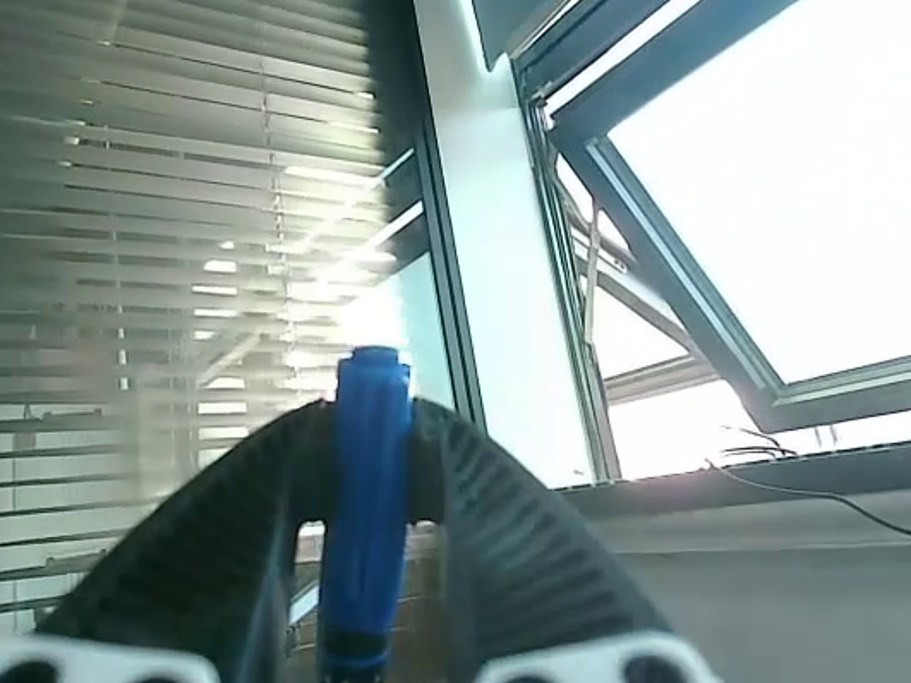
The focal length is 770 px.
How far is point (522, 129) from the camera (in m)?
1.018
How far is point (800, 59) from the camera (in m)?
0.781
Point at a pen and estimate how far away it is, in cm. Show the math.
Position in the image: (368, 498)
Edges: (333, 513), (409, 519)
Apparent size = √((409 − 333)² + (519 − 513)²) = 76 px
Actual size ≈ 1.2 cm
Distance = focal length × actual size / apparent size = 770 × 1.2 / 76 = 12.2 cm
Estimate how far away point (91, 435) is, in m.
0.680
